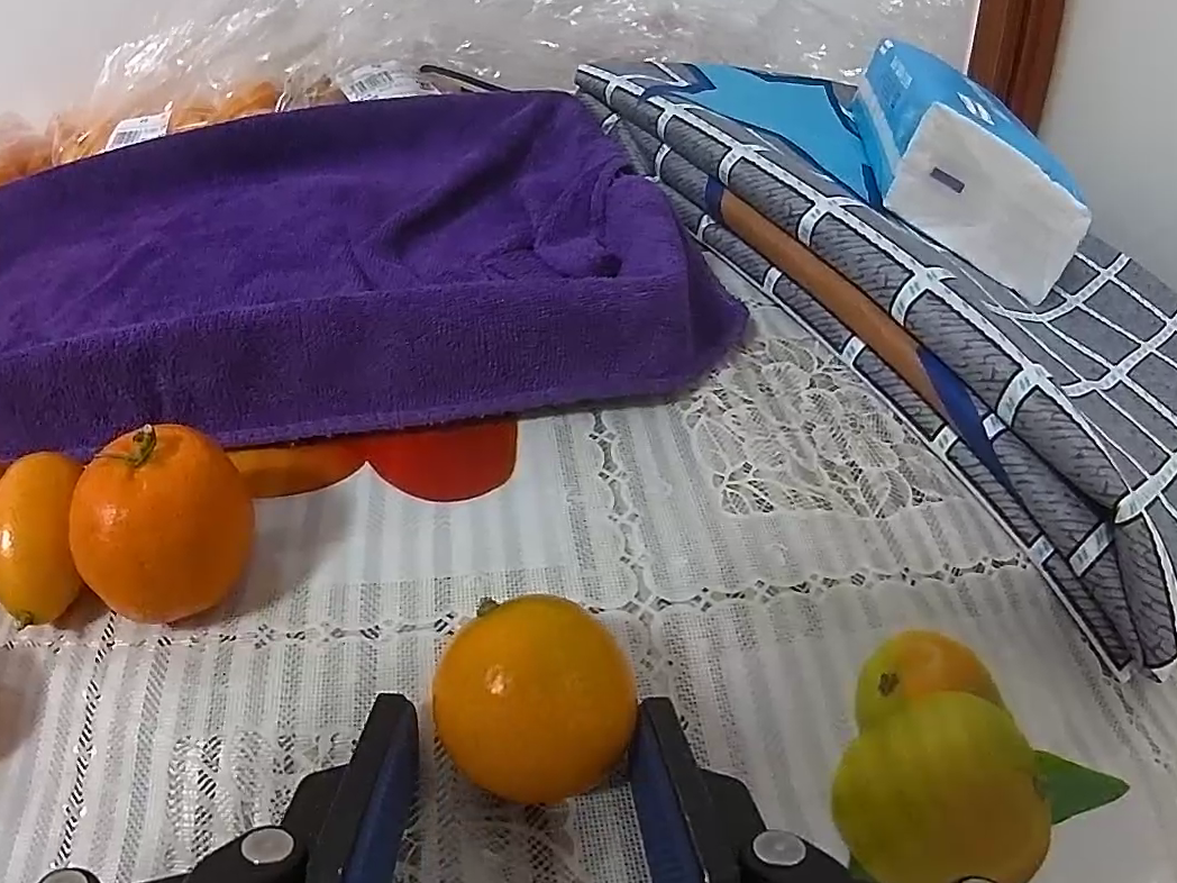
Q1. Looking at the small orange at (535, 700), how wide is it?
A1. 1.3 inches

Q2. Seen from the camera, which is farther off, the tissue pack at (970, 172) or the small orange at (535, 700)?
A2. The tissue pack

